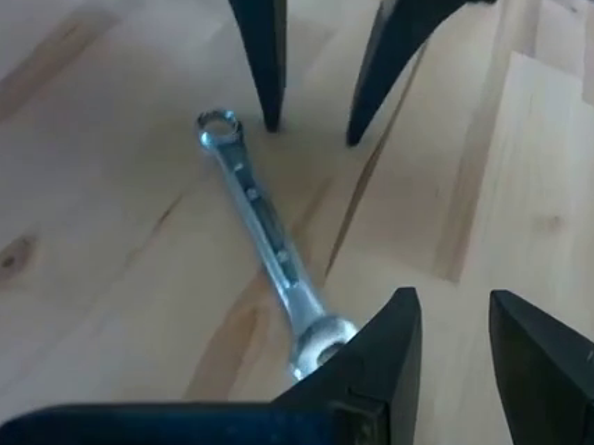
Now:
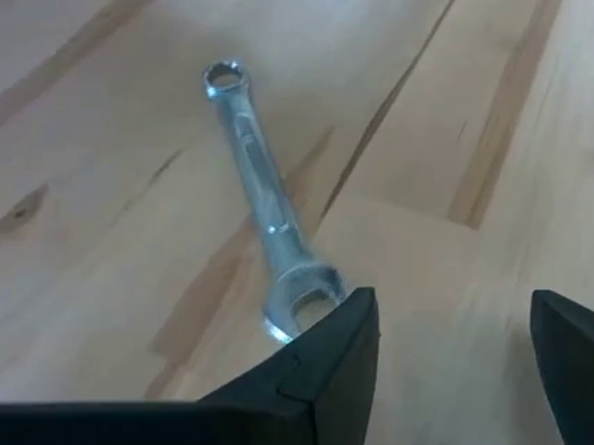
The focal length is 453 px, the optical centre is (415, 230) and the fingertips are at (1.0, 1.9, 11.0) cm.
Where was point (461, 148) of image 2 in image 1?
[437, 209]
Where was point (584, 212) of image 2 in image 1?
[535, 269]
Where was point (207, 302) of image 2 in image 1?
[234, 353]
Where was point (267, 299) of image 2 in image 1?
[292, 350]
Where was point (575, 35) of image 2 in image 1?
[517, 114]
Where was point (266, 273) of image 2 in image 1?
[286, 325]
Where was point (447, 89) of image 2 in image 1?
[421, 153]
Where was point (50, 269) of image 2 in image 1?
[59, 321]
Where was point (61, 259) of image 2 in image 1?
[69, 311]
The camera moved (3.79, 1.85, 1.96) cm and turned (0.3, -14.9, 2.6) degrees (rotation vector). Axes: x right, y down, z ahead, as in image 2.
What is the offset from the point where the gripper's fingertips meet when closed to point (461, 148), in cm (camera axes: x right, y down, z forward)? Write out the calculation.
Match in image 1: (437, 209)
Lens distortion: small
Without the rotation = (437, 209) rotated by (-0.3, 14.9, -2.6) degrees = (558, 207)
Parallax in x = 558 − 461 = 97 px
Pixels from centre = 558 − 415 = 143 px
Depth = (focal length × move right − pixels from centre × move ahead) ÷ parallax = (453 × 3.79 − 143 × 1.96) ÷ 97 = (1716.87 − 280.28) ÷ 97 = 1436.59 ÷ 97 = 14.8 cm
Right of the camera = (x − centre x) × depth ÷ focal length = (461 − 415) × 14.8 ÷ 453 = 1.5 cm
Down from the camera = (y − centre y) × depth ÷ focal length = (148 − 230) × 14.8 ÷ 453 = -2.7 cm
Offset = (right, down, depth) − fingertips = (1.5, -2.7, 14.8) − (1.0, 1.9, 11.0) = (0.5, -4.6, 3.8) cm
If I closed now, would that point be between the fingertips? no
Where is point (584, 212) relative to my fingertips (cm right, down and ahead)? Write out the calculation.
Match in image 1: (535, 269)
Lens distortion: small
Without the rotation = (535, 269) rotated by (-0.3, 14.9, -2.6) degrees = (676, 267)
Parallax in x = 676 − 584 = 92 px
Pixels from centre = 676 − 415 = 261 px
Depth = (focal length × move right − pixels from centre × move ahead) ÷ parallax = (453 × 3.79 − 261 × 1.96) ÷ 92 = (1716.87 − 511.56) ÷ 92 = 1205.31 ÷ 92 = 13.1 cm
Right of the camera = (x − centre x) × depth ÷ focal length = (584 − 415) × 13.1 ÷ 453 = 4.9 cm
Down from the camera = (y − centre y) × depth ÷ focal length = (212 − 230) × 13.1 ÷ 453 = -0.5 cm
Offset = (right, down, depth) − fingertips = (4.9, -0.5, 13.1) − (1.0, 1.9, 11.0) = (3.9, -2.4, 2.1) cm
If I closed now, would that point be between the fingertips? no
